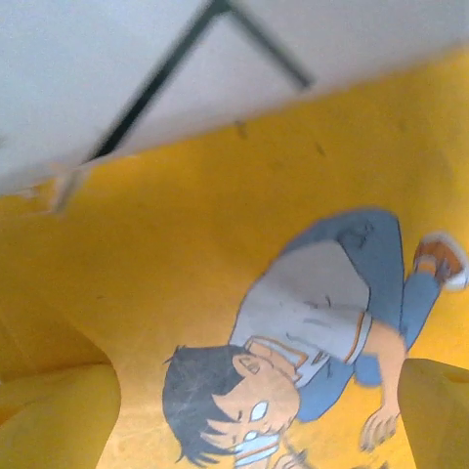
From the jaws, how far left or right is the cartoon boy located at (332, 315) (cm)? 2.1 cm to the right
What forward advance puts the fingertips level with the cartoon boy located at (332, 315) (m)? 0.013 m
